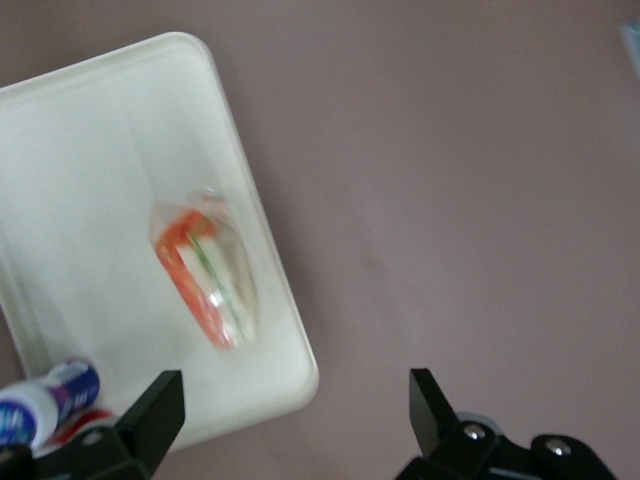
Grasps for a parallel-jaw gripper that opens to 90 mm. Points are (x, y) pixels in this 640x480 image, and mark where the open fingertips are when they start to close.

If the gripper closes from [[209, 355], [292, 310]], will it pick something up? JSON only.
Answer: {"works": false, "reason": "slips"}

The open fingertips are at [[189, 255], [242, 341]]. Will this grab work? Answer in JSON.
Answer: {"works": false, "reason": "finger_hits_object"}

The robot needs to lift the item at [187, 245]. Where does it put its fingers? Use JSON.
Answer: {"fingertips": [[167, 310], [255, 258]]}

